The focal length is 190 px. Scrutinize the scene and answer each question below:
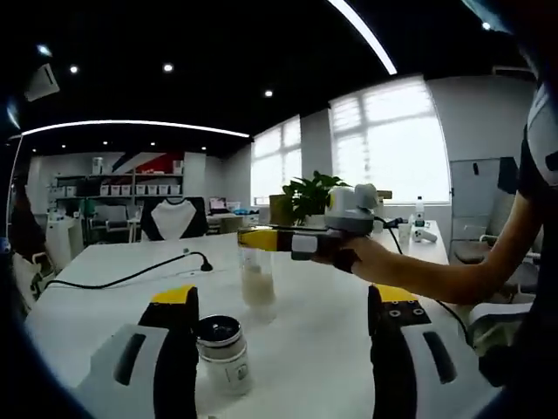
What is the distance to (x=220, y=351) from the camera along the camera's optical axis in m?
0.103

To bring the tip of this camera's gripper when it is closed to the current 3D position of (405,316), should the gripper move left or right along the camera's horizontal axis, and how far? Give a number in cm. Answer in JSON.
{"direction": "right", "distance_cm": 6.2}

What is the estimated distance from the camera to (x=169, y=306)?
7.3cm

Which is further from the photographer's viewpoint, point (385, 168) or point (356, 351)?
point (385, 168)

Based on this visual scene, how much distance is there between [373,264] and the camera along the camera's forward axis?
0.225m

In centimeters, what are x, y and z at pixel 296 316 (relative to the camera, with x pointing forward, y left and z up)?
(27.3, -1.9, -18.4)

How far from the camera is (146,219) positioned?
933 mm

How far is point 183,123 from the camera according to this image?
9.692 ft

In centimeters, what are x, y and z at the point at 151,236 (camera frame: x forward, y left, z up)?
(90.9, 83.1, -18.1)

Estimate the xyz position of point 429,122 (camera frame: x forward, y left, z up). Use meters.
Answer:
(1.580, -1.815, 1.070)

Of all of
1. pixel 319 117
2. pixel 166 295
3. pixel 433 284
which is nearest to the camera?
pixel 166 295

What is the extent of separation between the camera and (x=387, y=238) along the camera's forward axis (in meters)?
0.843

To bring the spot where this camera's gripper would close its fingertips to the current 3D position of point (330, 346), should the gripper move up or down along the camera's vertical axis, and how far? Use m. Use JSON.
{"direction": "down", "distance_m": 0.134}

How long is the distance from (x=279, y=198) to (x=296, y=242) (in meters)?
0.950

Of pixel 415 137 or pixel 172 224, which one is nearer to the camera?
pixel 172 224

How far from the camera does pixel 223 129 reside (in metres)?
3.532

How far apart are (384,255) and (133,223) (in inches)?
128.34

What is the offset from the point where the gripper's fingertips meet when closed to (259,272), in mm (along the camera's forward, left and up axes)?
(121, 34, -41)

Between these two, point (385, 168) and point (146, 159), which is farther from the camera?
point (146, 159)

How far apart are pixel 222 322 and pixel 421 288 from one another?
24.3 centimetres

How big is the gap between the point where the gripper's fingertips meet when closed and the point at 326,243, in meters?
0.115

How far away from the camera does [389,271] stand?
211mm

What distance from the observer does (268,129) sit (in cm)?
388.6

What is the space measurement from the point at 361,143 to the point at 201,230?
91.88 inches

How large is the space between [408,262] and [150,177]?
5270 mm

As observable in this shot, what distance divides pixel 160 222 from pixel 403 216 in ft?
8.033

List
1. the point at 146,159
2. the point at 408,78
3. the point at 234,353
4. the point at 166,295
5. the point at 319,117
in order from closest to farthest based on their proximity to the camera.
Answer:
the point at 166,295 → the point at 234,353 → the point at 408,78 → the point at 319,117 → the point at 146,159
